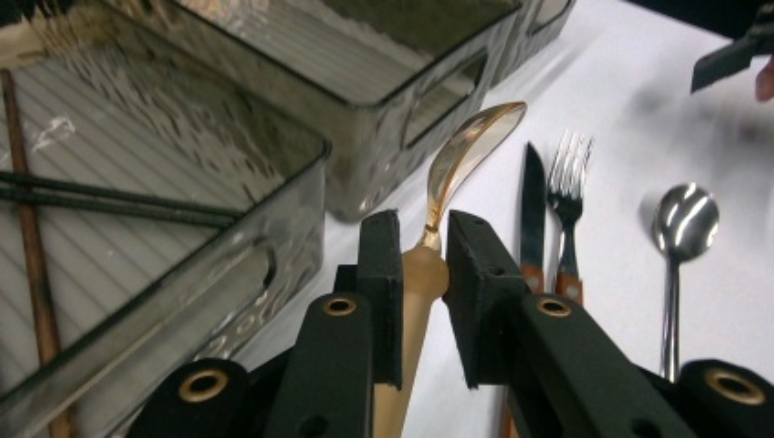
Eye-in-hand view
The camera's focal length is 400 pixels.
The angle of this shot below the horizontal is 52°.
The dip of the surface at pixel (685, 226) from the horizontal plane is 23°.
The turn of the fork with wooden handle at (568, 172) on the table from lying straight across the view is 68°.
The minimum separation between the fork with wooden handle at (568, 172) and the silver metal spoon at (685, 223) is 4 centimeters.
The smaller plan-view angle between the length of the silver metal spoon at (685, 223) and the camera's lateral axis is 65°.
